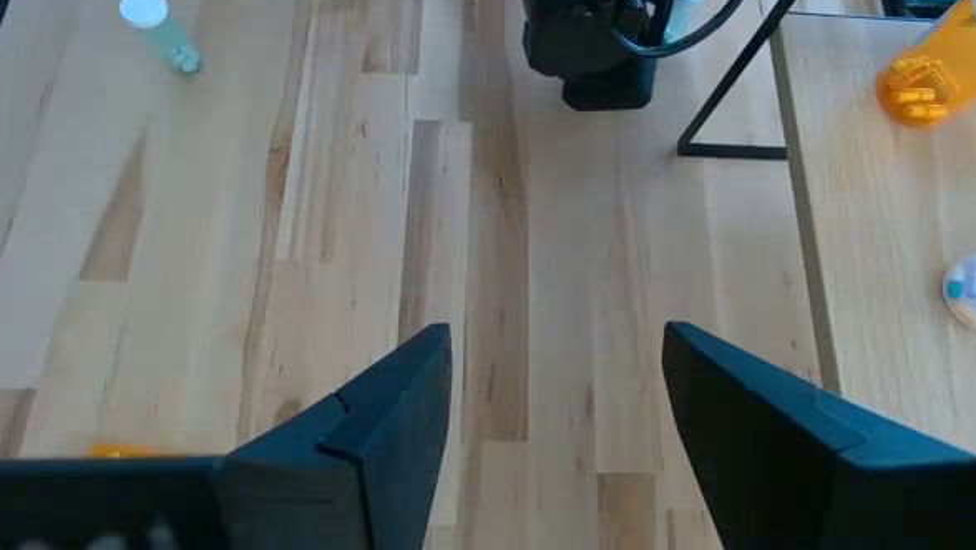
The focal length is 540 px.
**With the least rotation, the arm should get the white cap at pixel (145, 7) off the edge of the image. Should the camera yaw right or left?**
Right.

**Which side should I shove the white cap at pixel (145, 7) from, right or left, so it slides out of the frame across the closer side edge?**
Right.

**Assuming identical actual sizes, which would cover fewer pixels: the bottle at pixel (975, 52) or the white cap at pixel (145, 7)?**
The white cap.

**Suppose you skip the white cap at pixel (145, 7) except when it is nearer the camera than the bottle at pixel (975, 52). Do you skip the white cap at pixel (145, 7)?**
Yes.

